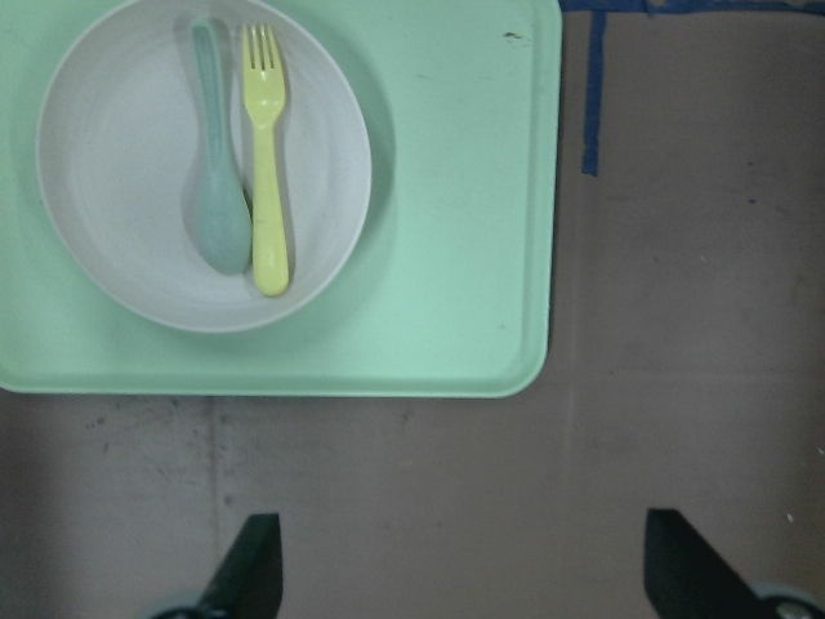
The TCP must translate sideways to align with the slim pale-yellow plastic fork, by 10 cm left.
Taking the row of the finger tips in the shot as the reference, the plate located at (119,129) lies above it.
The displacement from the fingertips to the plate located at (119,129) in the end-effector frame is 20 cm left, 15 cm up and 23 cm forward.
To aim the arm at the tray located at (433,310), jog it 0 cm left and 3 cm up.
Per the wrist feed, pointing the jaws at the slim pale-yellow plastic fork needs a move up.
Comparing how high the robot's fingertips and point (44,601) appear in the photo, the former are higher.
